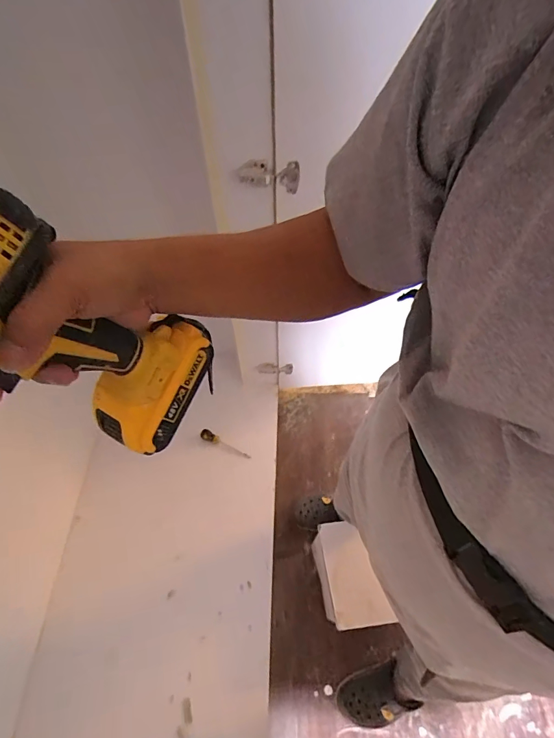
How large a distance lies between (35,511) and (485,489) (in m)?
1.14

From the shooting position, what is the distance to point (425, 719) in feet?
3.25

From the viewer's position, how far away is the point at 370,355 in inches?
53.55

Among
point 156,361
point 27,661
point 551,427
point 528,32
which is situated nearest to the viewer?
point 528,32

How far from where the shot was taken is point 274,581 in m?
1.10

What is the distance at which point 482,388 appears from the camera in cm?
23.0

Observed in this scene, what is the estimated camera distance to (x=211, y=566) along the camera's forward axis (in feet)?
3.56

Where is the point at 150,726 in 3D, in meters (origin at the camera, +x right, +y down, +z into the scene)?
(-0.291, 0.824, 0.927)

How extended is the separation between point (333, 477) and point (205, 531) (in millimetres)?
413

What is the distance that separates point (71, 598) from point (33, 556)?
14.9 cm

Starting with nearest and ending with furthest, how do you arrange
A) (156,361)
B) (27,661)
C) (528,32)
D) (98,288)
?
(528,32) < (98,288) < (156,361) < (27,661)

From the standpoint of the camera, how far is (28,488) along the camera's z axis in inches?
40.95

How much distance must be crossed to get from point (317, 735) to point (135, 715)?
0.43 meters

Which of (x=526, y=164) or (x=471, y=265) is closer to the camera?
(x=526, y=164)

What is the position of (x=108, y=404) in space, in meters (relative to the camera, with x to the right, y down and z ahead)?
(-0.134, 0.029, 0.318)

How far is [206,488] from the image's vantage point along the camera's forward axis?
1.19 metres

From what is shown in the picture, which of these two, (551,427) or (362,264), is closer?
(551,427)

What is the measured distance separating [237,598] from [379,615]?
0.38 m

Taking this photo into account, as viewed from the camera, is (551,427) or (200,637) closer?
(551,427)

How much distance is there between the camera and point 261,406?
131.0 cm

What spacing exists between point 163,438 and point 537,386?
0.868 ft

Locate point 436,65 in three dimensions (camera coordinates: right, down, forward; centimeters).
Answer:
(7.6, -14.4, 19.1)

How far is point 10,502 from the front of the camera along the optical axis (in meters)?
1.02
